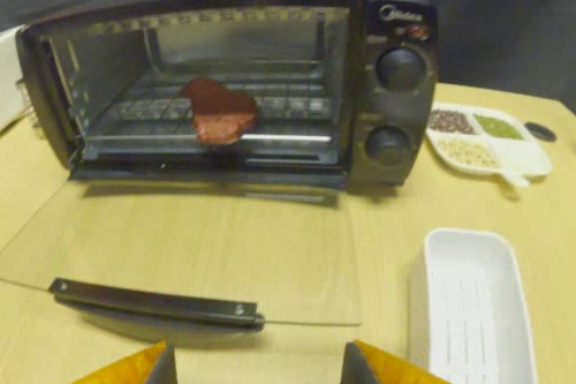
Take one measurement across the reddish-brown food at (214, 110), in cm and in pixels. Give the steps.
Real span ≈ 6.0 cm
Endpoints: (193, 117), (254, 99)
Apparent span = √((254 - 193)² + (117 - 99)²) = 64 px
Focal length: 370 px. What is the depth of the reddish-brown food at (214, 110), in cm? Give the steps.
Depth = focal length × real span / apparent span = 370 × 6.0 / 64 = 34.7 cm
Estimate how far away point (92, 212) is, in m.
0.33
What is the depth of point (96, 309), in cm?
20.5
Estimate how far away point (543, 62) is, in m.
0.57
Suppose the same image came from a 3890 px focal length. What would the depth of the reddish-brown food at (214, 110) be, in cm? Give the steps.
Depth = focal length × real span / apparent span = 3890 × 6.0 / 64 = 364.7 cm
